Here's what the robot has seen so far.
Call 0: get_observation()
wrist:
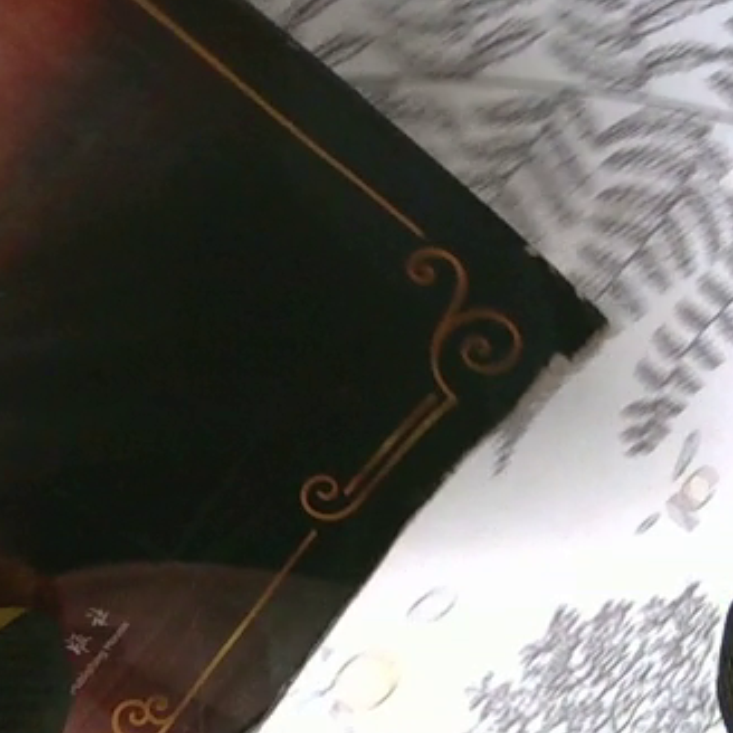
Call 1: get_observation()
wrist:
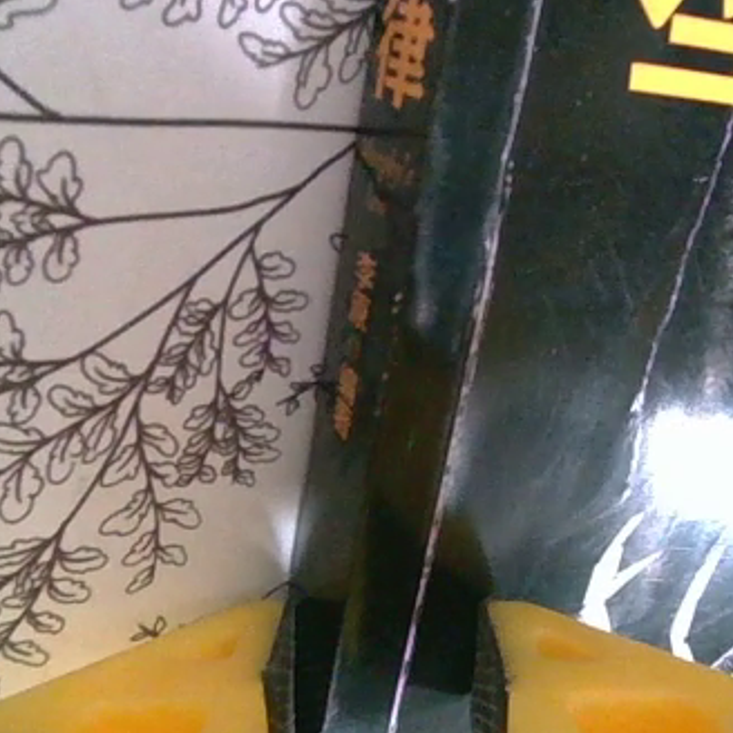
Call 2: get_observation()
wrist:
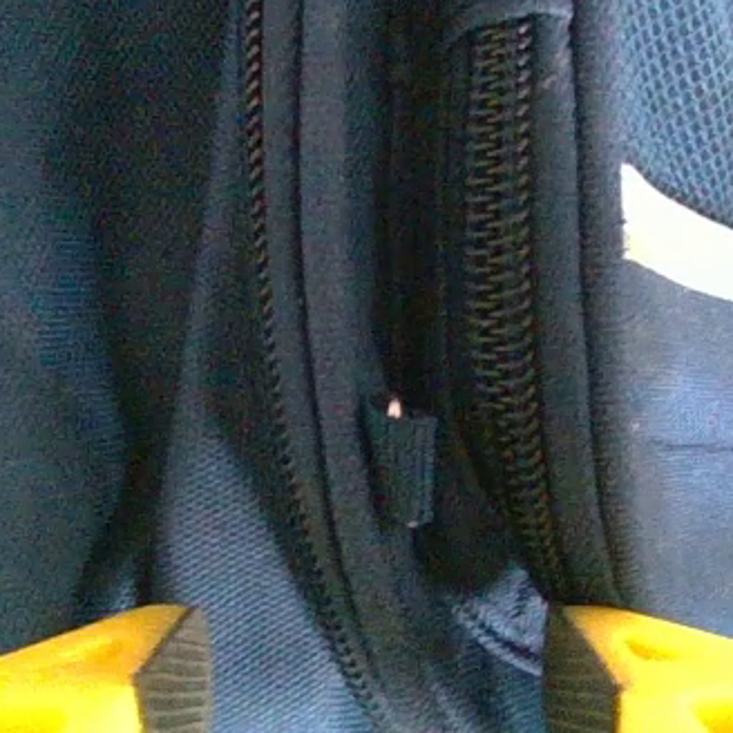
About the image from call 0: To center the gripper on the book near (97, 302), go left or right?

Left.

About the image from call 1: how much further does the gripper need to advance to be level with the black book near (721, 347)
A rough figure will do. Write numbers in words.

Five millimetres.

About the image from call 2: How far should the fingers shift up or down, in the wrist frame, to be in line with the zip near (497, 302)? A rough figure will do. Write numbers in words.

Up thirty-four millimetres.

